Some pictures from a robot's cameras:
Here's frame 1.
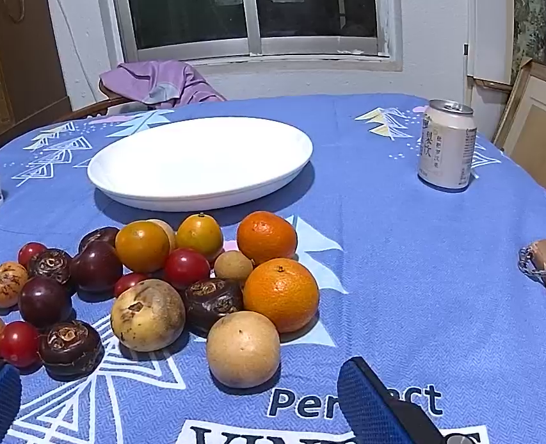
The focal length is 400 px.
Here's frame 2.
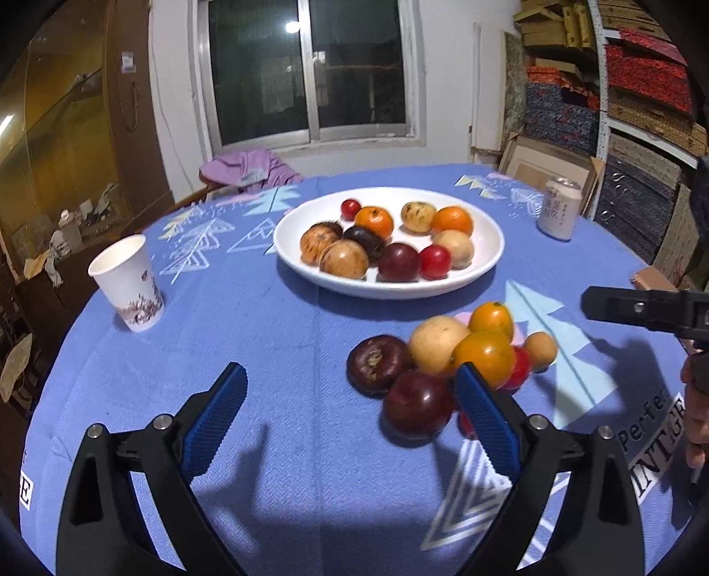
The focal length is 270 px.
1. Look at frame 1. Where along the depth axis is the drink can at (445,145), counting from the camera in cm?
Roughly 39.4 cm
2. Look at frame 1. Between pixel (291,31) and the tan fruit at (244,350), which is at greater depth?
Pixel (291,31)
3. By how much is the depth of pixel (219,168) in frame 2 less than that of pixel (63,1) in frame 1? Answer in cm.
32.8 cm
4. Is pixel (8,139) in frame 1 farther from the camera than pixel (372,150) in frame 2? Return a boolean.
False
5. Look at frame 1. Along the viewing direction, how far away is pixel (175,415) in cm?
Roughly 18.7 cm
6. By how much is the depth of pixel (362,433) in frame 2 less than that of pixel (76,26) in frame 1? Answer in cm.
118.6 cm
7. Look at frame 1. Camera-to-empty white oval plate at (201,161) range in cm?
Roughly 48.3 cm
